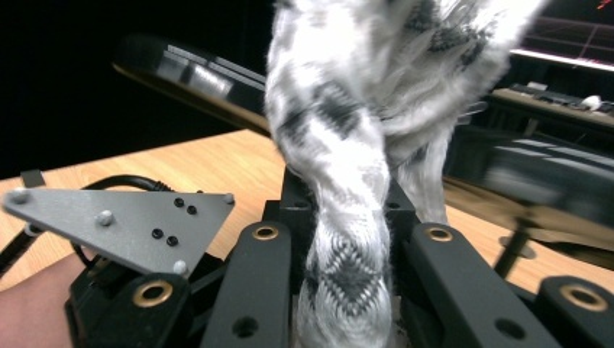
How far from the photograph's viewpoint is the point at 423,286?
72mm

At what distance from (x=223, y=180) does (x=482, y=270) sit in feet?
1.519

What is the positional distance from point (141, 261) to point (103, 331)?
0.081 m

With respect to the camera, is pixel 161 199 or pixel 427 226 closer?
pixel 427 226

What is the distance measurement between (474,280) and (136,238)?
0.399 feet

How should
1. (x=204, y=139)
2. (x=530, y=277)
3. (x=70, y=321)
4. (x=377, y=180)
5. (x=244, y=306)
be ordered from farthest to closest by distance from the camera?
(x=204, y=139) → (x=530, y=277) → (x=70, y=321) → (x=377, y=180) → (x=244, y=306)

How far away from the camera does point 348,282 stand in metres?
0.067

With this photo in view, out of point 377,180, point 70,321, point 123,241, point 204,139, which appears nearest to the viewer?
point 377,180

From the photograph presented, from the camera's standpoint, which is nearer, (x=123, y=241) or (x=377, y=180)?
(x=377, y=180)

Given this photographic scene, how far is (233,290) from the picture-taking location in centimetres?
5.8

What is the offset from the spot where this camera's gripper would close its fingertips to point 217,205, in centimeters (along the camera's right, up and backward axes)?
(-5.5, -0.8, -5.2)

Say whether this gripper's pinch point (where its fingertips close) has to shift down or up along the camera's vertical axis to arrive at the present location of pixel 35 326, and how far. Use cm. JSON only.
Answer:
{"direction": "down", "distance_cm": 6.9}

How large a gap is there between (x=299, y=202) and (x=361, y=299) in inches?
1.16

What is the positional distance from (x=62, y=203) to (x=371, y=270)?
11.7 centimetres

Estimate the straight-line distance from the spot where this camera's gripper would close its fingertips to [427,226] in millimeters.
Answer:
41

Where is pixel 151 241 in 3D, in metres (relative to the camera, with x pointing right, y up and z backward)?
(-0.064, -0.028, -0.131)

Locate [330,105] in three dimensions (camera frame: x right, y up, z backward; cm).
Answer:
(0.6, 1.7, -7.8)

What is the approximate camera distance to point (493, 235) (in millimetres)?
473

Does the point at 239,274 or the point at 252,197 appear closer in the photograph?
the point at 239,274

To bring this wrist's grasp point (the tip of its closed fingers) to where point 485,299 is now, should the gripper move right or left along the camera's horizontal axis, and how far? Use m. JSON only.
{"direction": "right", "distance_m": 0.023}

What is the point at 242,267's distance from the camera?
6.4cm

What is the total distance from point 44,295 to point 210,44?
1.228 meters

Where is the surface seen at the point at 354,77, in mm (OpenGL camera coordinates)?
(12, 25, -79)

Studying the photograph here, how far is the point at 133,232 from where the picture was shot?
12.8 centimetres

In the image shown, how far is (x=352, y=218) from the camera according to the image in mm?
70

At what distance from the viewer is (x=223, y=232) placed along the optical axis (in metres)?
0.384

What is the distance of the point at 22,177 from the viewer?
1.371ft
